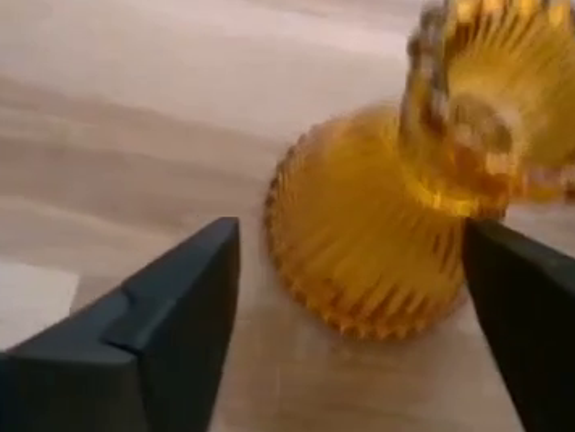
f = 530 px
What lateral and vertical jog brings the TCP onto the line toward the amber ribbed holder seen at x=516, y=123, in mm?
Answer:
Slide 25mm to the right and 26mm up.
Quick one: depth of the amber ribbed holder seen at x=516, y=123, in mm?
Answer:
I'd say 93mm.
